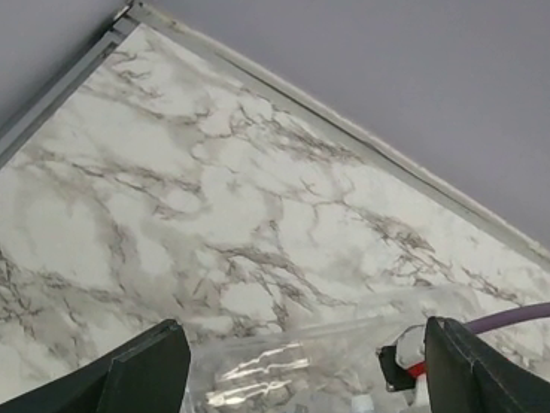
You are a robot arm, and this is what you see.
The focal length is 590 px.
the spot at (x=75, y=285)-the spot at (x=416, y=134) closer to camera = The spot at (x=75, y=285).
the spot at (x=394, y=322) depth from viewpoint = 62.5 centimeters.
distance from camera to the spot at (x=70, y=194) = 58.6 centimeters.
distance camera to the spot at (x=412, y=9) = 61.1 centimeters.
